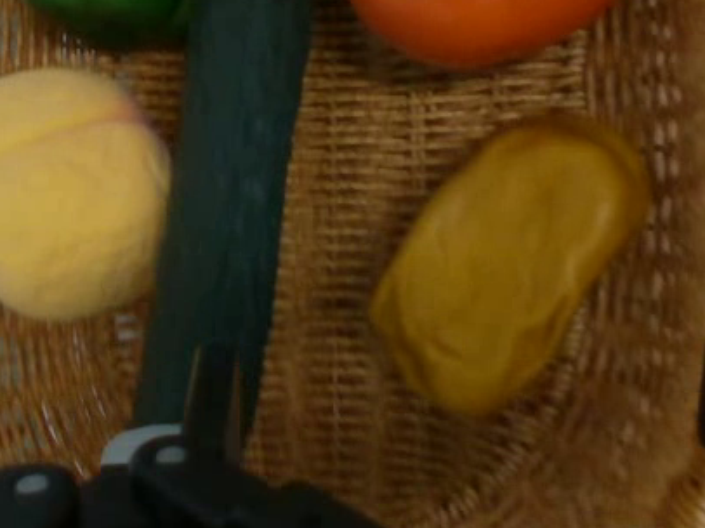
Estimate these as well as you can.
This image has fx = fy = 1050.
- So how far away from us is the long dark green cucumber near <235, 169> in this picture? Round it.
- About 12 in
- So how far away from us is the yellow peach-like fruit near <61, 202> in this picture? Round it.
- About 12 in
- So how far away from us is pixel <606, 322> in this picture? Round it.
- About 13 in
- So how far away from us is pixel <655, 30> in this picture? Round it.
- About 13 in
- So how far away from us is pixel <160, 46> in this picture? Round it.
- About 14 in
